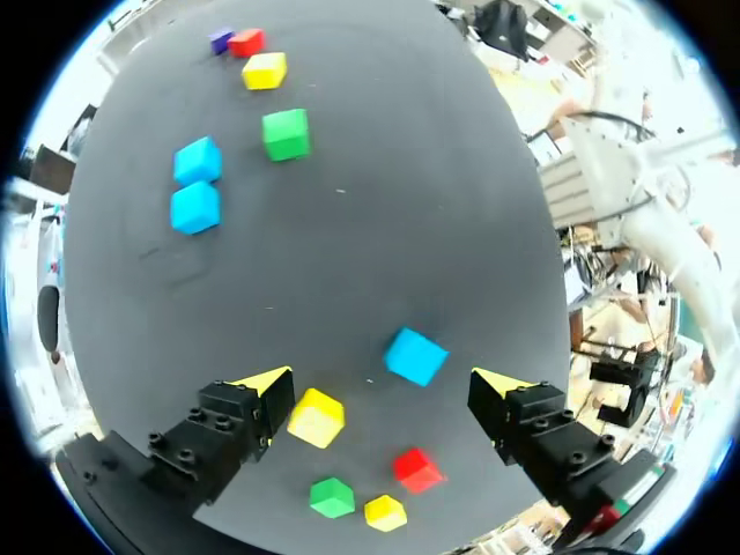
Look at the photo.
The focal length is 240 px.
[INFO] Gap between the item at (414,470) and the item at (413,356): 8 cm
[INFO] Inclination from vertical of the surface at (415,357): 86°
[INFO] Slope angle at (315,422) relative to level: 2°
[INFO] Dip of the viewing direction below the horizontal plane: 83°
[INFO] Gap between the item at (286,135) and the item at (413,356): 15 cm
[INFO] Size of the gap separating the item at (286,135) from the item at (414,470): 27 cm
